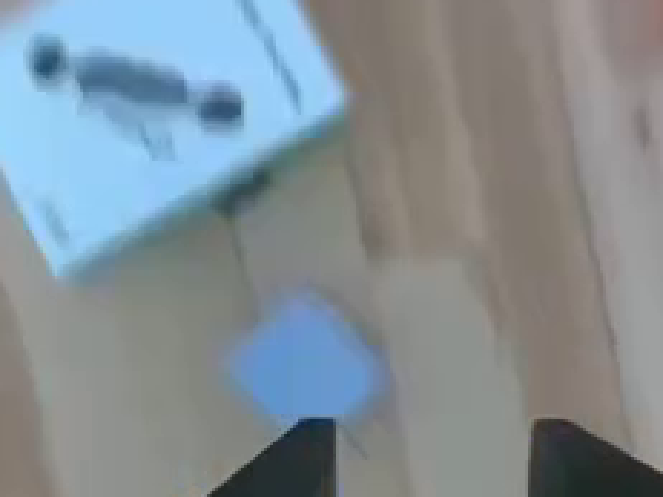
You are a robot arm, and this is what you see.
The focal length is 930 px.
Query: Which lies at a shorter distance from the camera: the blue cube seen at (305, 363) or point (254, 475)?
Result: point (254, 475)
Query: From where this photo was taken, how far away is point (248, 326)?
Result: around 34 centimeters
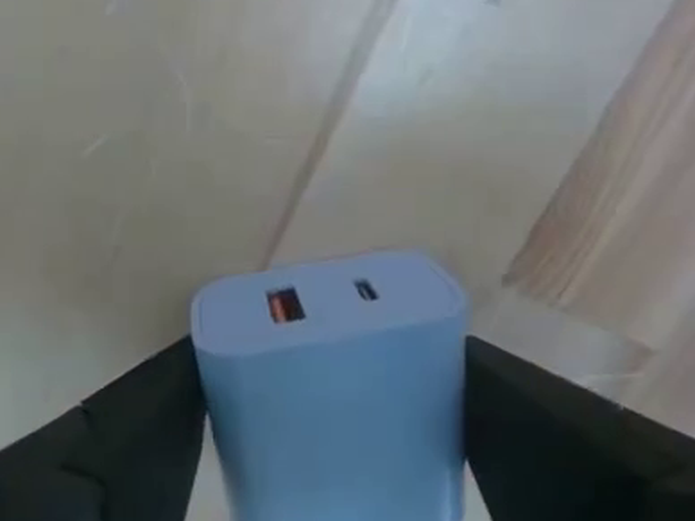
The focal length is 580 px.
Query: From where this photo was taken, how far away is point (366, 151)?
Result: around 9 centimeters
